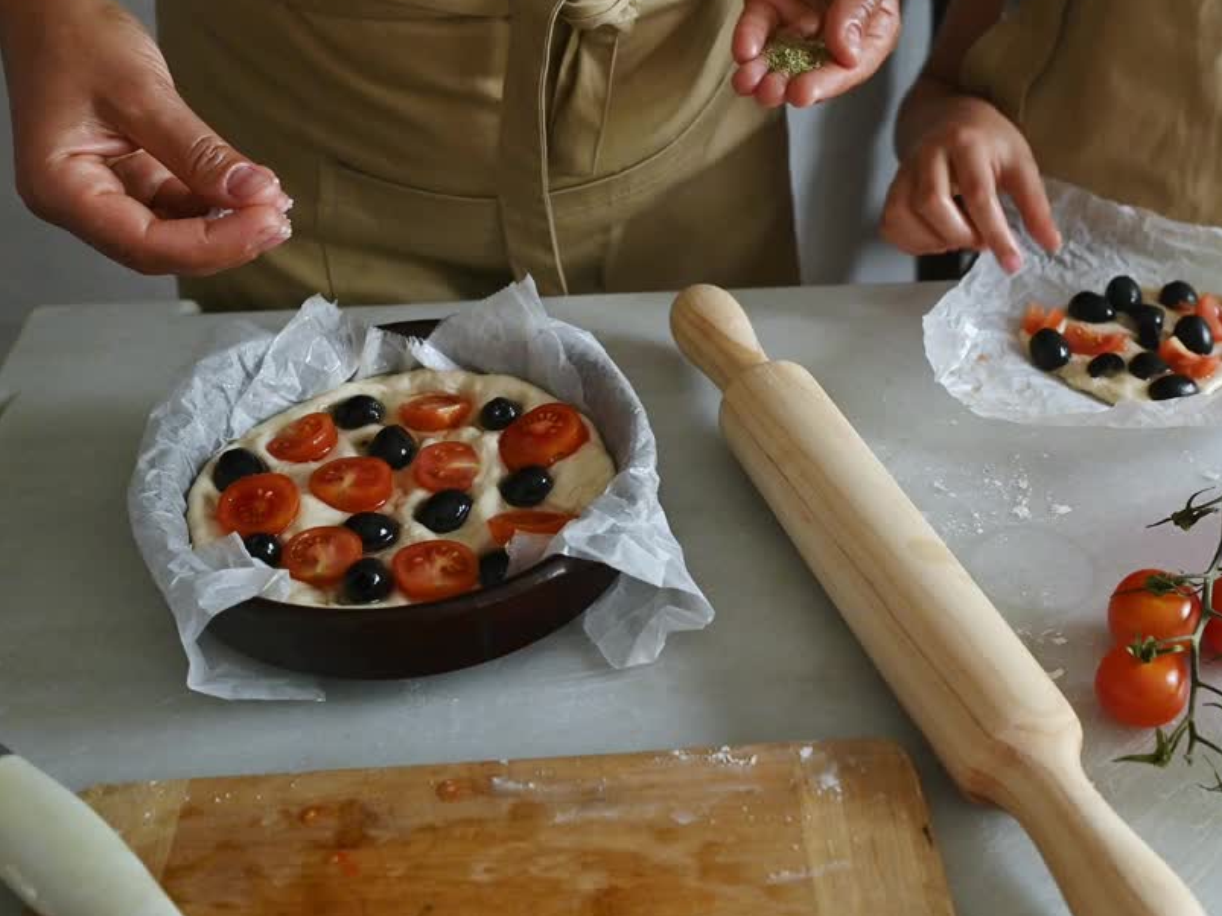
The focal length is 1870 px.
Of the pizza dough at (405, 487) and the oval baking pan at (419, 621), nearest the camera position is the oval baking pan.
Measured end to end, the pizza dough at (405, 487) is approximately 0.22 metres.
The real-world length of the unbaked pizza in pan at (402, 483) comes to approximately 0.22 metres.
The camera depth at the unbaked pizza in pan at (402, 483) is 0.97 metres.
